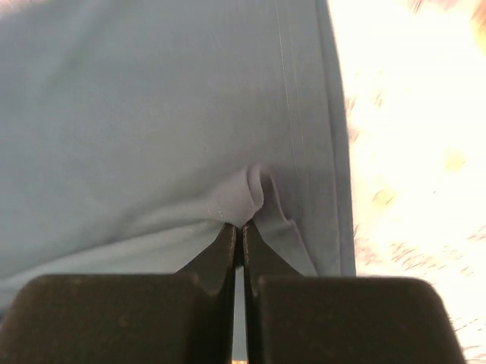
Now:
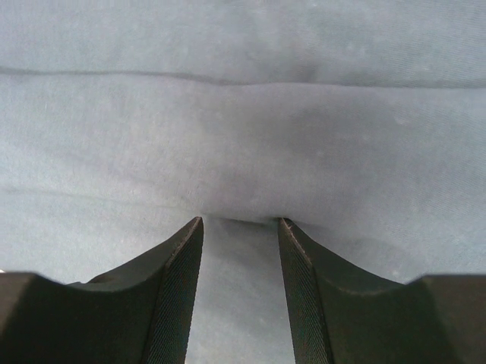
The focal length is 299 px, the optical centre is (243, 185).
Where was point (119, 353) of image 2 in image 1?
on the gripper
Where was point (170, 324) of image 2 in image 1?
on the gripper
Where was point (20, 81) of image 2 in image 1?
[25, 195]
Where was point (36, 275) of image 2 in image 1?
on the gripper
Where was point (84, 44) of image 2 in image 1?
[64, 164]
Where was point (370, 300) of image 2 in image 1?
on the gripper
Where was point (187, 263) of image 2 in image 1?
on the gripper
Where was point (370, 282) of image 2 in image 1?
on the gripper
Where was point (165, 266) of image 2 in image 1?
on the gripper
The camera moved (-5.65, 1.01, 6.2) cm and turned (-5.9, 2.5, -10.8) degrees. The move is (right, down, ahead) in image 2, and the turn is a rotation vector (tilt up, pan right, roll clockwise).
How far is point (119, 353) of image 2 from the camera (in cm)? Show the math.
Same point in image 1: it moves with the camera, so can't triangulate
Depth by eye: about 5.8 cm
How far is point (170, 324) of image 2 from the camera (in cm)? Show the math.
Same point in image 1: it moves with the camera, so can't triangulate
Depth by eye: about 8.5 cm
